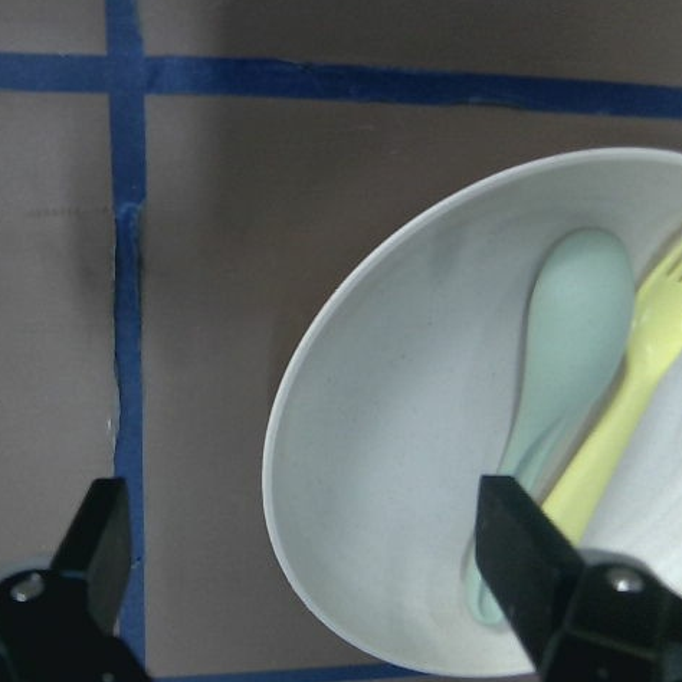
Input: What's the grasp width for the spoon? Use a full sentence.
Output: Measured across, the spoon comes to 3.2 centimetres.
Input: The white plate at pixel (394, 409) and the spoon at pixel (580, 310): distance? Use a full sentence.
Output: The spoon at pixel (580, 310) lies at a distance from the white plate at pixel (394, 409) of about 6.9 centimetres.
Input: The spoon: how long? Use a full sentence.
Output: Based on the photo, the length of the spoon is estimated at 9.6 centimetres.
